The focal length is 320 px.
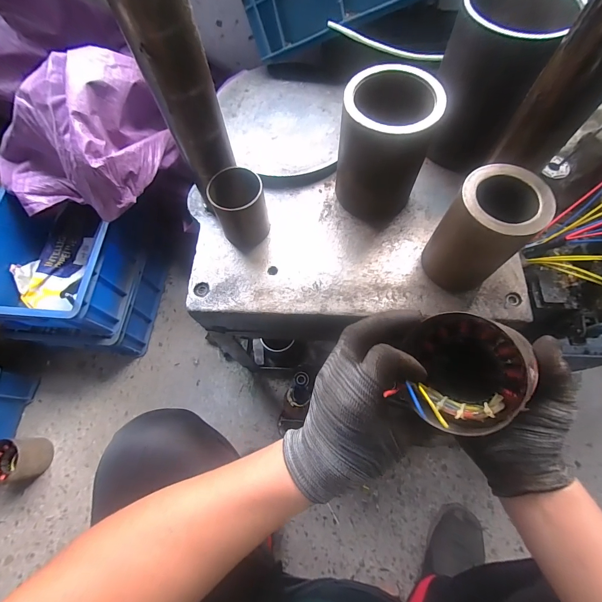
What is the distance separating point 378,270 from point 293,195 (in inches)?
7.11

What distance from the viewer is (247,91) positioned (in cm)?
55.6

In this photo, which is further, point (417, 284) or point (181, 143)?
point (417, 284)

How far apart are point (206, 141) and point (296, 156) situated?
167 mm

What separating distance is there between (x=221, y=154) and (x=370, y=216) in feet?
0.704

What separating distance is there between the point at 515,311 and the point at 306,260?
0.283m

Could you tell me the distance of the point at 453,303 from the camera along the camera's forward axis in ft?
1.368

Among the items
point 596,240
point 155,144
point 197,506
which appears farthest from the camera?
point 155,144

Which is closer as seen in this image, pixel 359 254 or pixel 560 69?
pixel 560 69

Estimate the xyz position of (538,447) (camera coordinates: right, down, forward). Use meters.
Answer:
(0.217, 0.134, 0.287)

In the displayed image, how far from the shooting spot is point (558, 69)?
0.976 ft

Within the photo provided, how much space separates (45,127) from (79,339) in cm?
45.6

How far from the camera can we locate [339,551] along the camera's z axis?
68.3cm

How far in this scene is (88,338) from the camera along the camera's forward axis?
76.1cm

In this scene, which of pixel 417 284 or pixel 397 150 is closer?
pixel 397 150

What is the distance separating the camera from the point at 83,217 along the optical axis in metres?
0.824

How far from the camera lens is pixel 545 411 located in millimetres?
289

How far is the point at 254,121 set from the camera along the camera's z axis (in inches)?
20.85

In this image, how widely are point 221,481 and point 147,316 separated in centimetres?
69.2

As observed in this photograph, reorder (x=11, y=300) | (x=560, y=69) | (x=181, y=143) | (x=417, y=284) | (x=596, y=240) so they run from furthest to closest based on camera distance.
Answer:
(x=11, y=300), (x=596, y=240), (x=417, y=284), (x=181, y=143), (x=560, y=69)

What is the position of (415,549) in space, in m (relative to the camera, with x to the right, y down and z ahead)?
(0.247, 0.536, 0.679)

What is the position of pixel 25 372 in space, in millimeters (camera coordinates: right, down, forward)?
(-727, 188, 832)

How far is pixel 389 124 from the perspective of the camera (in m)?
0.340
